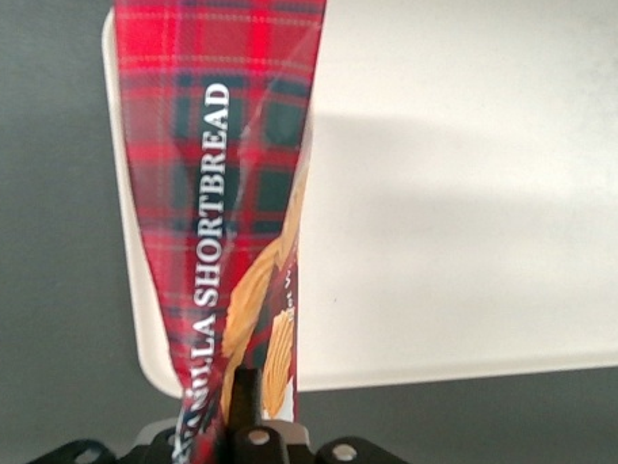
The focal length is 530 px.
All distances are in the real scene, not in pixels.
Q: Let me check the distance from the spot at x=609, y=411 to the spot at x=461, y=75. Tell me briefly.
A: Roughly 10.7 in in a straight line.
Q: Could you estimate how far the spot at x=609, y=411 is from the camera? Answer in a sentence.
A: It's roughly 16.1 in from the lens.
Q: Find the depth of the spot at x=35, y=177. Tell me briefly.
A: 12.7 in, roughly.
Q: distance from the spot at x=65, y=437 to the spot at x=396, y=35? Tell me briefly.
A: approx 13.9 in
